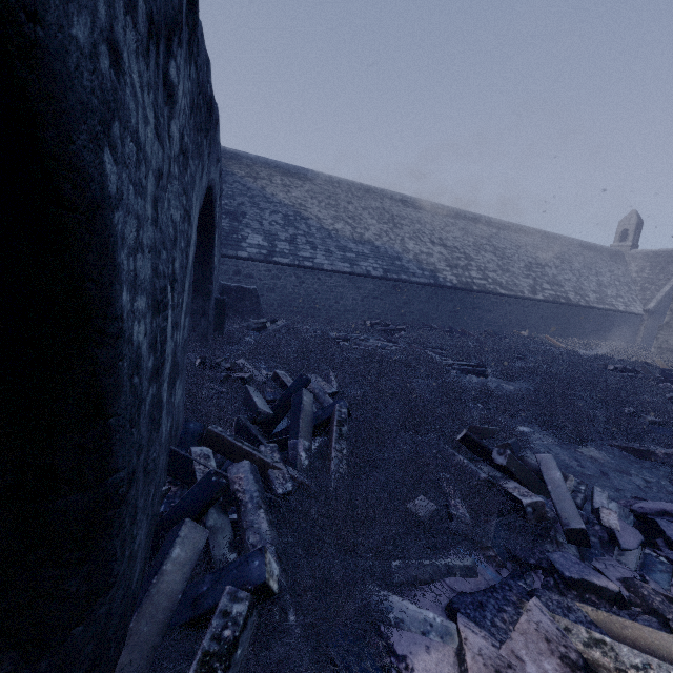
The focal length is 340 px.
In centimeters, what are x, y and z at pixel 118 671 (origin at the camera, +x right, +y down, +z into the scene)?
(-99, 152, 152)

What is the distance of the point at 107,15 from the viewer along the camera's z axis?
2.93ft

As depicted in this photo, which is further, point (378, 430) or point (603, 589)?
point (378, 430)

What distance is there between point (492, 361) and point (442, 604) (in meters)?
10.9

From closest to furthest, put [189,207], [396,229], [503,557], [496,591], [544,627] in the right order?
[544,627] < [496,591] < [503,557] < [189,207] < [396,229]

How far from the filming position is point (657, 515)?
3666 millimetres

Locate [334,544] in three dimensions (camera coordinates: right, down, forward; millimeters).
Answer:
(-12, 1601, 2594)

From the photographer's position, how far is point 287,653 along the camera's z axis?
184 centimetres

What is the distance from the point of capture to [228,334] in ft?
31.7

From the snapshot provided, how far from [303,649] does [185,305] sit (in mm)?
3032

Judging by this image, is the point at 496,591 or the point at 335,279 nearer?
the point at 496,591

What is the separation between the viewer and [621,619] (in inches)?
90.7

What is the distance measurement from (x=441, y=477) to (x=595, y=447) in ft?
13.5

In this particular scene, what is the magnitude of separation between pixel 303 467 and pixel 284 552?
107 centimetres

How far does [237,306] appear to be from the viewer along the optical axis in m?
13.0

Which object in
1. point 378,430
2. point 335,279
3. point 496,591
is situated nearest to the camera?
point 496,591

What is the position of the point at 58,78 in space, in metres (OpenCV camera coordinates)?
(-0.54, -0.50, 0.66)

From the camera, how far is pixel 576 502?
3934 mm

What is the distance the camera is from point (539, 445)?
18.0ft

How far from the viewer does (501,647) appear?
204cm

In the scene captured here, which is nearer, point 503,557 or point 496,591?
point 496,591

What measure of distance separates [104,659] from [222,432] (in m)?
2.16

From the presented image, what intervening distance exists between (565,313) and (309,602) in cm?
2726
